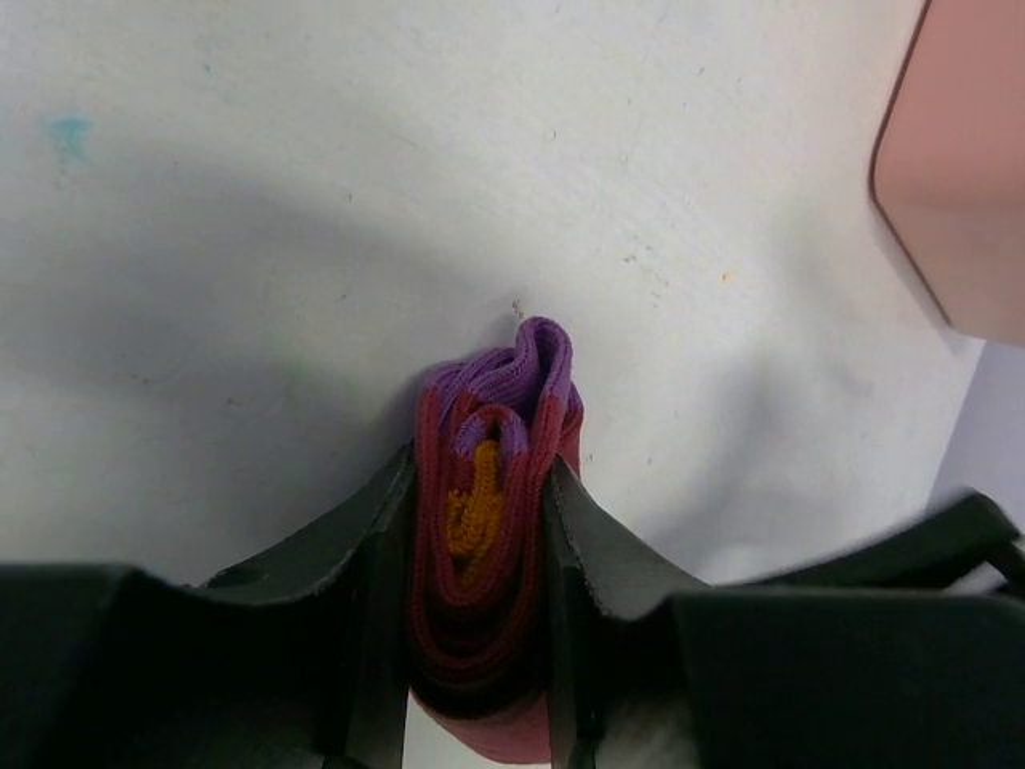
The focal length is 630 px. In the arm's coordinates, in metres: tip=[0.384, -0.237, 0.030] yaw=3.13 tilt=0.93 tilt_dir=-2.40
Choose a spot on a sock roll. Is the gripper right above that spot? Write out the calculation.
Sock roll: at (489, 543)
Going straight down, the gripper lands at: (434, 440)
Gap right in the picture ≈ -0.016 m (measured parallel to the ground, though from here the point appears right of the landing spot)
Gap up in the picture ≈ -0.007 m
Picture right, in the arm's axes = (cos(yaw), sin(yaw)) = (cos(3.13), sin(3.13)) = (-1.000, 0.012)
Picture up, in the arm's axes = (-sin(yaw), cos(yaw)) = (-0.012, -1.000)
Move = gap right × picture right + gap up × picture up = -0.016 × (-1.000, 0.012) + (-0.007) × (-0.012, -1.000) = (0.016, 0.007) m
Goal = tip + move = (0.384, -0.237) + (0.016, 0.007) = (0.400, -0.230) m
Distance to move = √(0.016² + 0.007²) = 0.017 m
Lined up (within 0.02 m)? 0.017 < 0.02, so yes
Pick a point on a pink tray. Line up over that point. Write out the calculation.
Pink tray: at (963, 177)
Going straight down, the gripper lands at: (434, 440)
Gap right in the picture ≈ 0.252 m
Gap up in the picture ≈ 0.071 m
Picture right, in the arm's axes = (cos(yaw), sin(yaw)) = (cos(3.13), sin(3.13)) = (-1.000, 0.012)
Picture up, in the arm's axes = (-sin(yaw), cos(yaw)) = (-0.012, -1.000)
Move = gap right × picture right + gap up × picture up = 0.252 × (-1.000, 0.012) + 0.071 × (-0.012, -1.000) = (-0.253, -0.068) m
Goal = tip + move = (0.384, -0.237) + (-0.253, -0.068) = (0.131, -0.305) m
Distance to move = √((-0.253)² + (-0.068)²) = 0.262 m
Lined up before the move (within 0.02 m)? 0.262 ≥ 0.02, so no
